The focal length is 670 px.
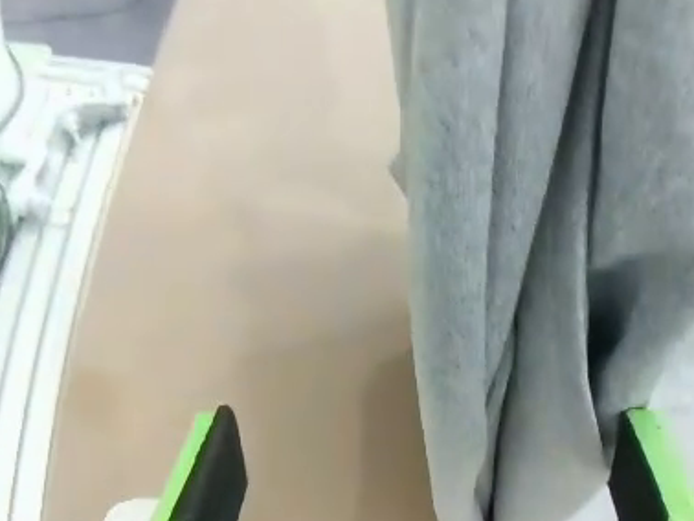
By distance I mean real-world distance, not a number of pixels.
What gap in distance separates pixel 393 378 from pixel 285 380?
0.081 meters

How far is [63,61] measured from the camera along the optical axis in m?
0.799

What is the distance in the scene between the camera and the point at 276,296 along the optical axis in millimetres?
511

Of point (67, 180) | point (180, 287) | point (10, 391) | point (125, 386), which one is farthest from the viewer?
point (67, 180)

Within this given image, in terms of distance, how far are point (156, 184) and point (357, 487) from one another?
29.5cm

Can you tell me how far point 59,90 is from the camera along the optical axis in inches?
30.41

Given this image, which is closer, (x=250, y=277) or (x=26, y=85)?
(x=250, y=277)

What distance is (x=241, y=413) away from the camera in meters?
0.448

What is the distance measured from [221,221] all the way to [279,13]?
0.316 meters

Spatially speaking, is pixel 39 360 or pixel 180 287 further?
pixel 39 360

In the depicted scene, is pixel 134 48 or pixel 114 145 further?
pixel 134 48

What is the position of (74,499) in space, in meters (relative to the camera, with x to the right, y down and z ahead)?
(-0.178, 0.152, 0.386)

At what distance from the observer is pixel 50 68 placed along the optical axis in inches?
31.05

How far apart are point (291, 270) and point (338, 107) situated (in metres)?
0.208

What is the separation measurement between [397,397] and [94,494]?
226 mm

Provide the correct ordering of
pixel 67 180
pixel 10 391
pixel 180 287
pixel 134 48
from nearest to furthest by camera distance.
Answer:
pixel 180 287, pixel 10 391, pixel 67 180, pixel 134 48

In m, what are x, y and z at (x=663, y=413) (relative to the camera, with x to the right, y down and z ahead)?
(0.271, 0.136, 0.522)

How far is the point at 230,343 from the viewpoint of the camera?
18.80 inches

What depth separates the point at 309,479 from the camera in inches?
16.95

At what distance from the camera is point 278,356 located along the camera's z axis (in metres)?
0.480

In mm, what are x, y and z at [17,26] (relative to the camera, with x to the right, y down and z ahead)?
(-1104, -749, 1921)

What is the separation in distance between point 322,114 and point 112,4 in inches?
70.35

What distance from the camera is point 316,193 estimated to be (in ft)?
1.910
